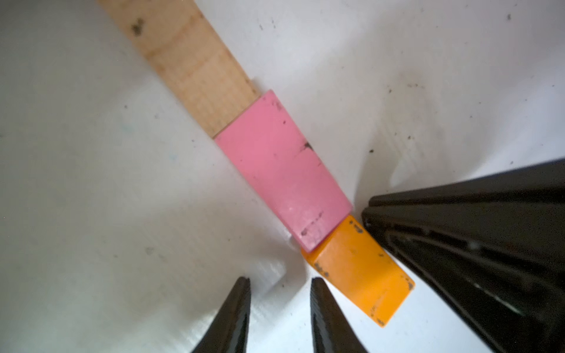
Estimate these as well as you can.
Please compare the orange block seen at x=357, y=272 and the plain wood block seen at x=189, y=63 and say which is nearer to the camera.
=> the plain wood block
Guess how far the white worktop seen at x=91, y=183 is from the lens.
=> ~7.2 cm
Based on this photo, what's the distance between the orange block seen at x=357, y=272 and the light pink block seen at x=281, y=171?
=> ~5.8 cm
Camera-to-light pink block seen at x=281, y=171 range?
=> ~7.9 cm
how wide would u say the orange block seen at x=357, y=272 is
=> ~2.8 cm
